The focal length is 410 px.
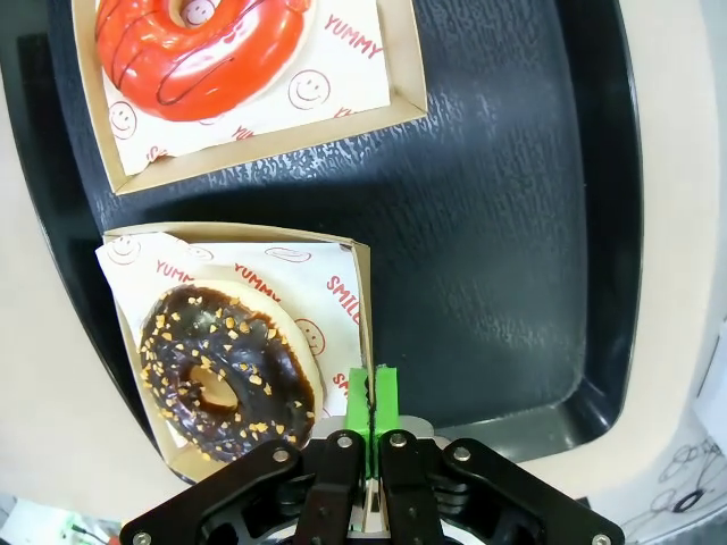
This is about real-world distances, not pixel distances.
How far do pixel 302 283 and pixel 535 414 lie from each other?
16.9 centimetres

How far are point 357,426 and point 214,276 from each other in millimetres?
81

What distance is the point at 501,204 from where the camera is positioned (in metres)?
0.18

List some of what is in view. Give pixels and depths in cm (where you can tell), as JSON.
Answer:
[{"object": "chocolate donut", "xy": [222, 368]}, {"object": "boxed red donut", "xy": [199, 45], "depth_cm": 12.1}]

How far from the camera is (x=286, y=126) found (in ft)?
0.51

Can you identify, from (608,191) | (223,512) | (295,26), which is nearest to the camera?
(223,512)

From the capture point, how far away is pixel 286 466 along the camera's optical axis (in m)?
0.09

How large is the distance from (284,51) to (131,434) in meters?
0.28

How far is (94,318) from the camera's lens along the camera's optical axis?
192 millimetres

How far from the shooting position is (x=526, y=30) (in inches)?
5.73

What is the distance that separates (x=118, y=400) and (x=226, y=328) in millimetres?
176

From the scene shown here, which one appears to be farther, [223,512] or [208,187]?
[208,187]

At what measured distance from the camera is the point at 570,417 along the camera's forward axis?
221 millimetres

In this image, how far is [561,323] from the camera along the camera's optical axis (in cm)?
20.4

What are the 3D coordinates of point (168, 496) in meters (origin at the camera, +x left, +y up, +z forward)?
(0.173, -0.186, 0.294)

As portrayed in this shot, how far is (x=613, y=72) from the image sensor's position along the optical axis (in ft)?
0.44

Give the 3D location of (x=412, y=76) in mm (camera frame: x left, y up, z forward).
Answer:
(-16, 74, 137)

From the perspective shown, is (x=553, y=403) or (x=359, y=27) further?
(x=553, y=403)
